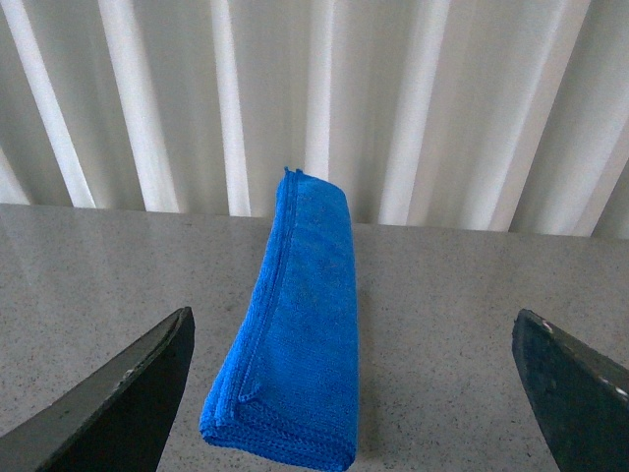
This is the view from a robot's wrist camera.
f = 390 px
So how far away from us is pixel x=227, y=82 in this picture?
583 mm
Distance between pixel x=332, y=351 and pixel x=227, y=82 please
458 mm
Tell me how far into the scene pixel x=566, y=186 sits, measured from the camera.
658 mm
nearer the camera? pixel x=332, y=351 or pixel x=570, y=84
pixel x=332, y=351
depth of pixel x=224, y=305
510 mm
